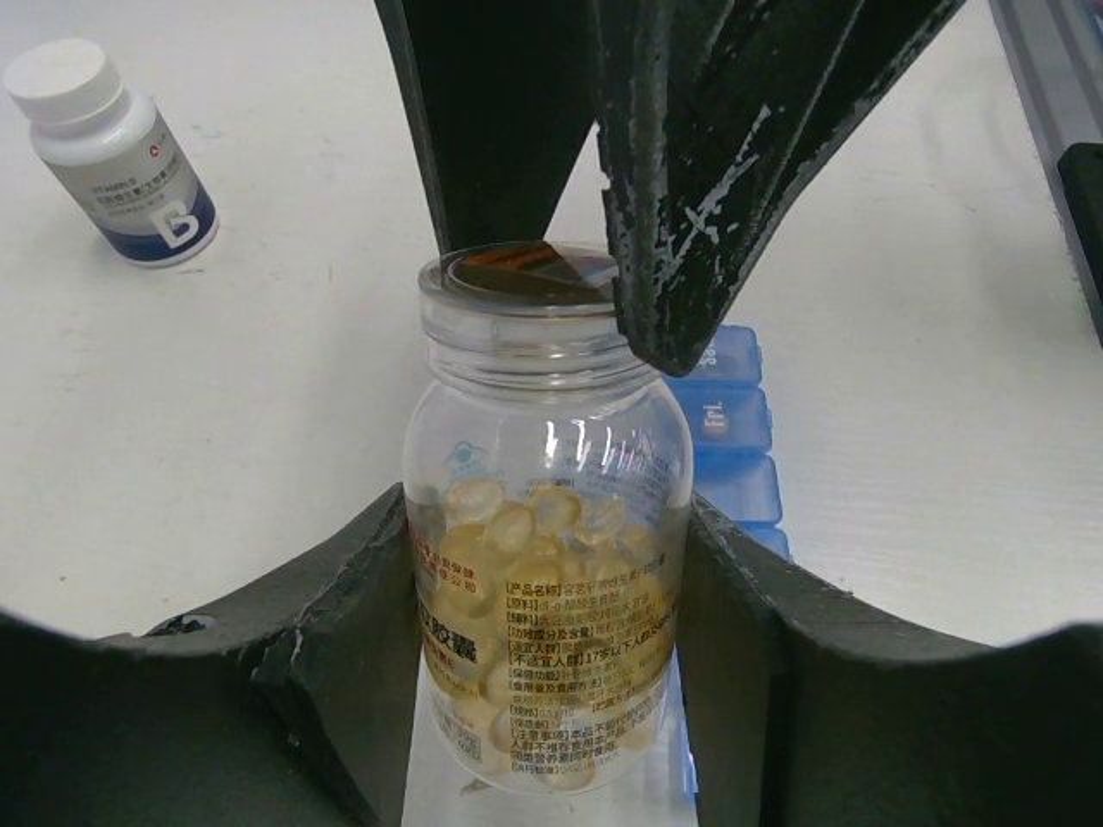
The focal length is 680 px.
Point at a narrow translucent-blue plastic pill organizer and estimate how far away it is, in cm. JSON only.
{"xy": [721, 397], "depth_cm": 25.5}
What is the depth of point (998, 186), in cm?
33.9
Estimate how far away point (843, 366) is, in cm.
28.7
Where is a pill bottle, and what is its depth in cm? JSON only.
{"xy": [548, 452], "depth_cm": 9.8}
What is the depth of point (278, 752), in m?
0.07
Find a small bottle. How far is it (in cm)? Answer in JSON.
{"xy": [100, 136], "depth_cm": 26.9}
